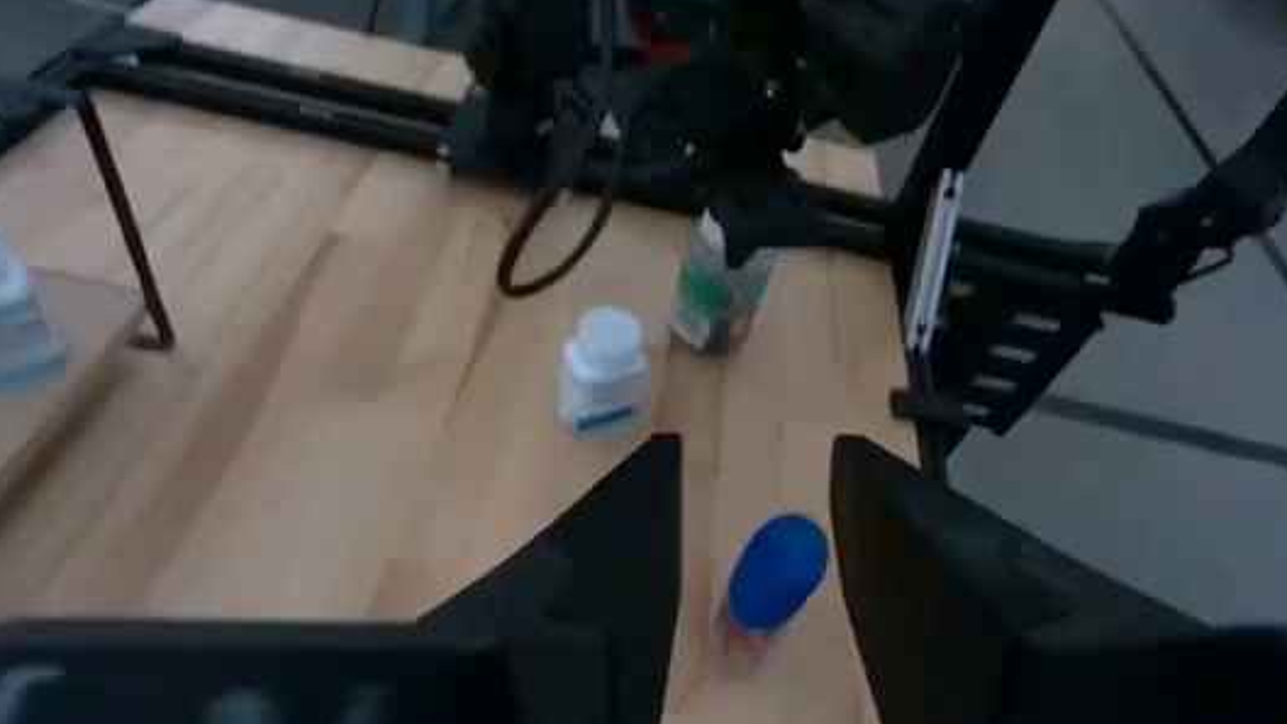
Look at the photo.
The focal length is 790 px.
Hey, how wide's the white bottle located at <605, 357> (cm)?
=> ~5.4 centimetres
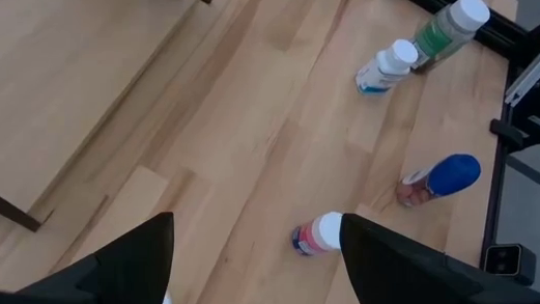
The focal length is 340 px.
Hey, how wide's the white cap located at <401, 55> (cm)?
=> ~4.3 centimetres
